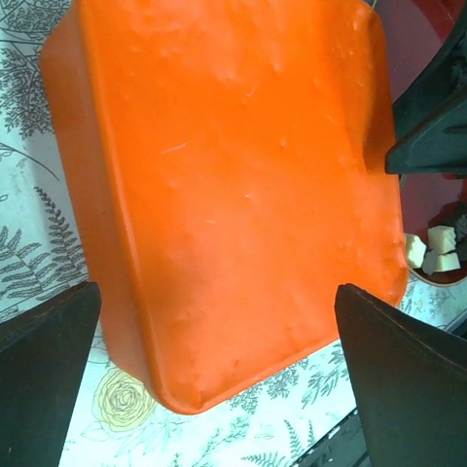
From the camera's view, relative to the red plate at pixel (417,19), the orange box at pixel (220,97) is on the left.
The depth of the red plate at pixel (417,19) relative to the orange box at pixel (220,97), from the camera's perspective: farther.
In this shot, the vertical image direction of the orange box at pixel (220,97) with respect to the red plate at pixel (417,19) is down.
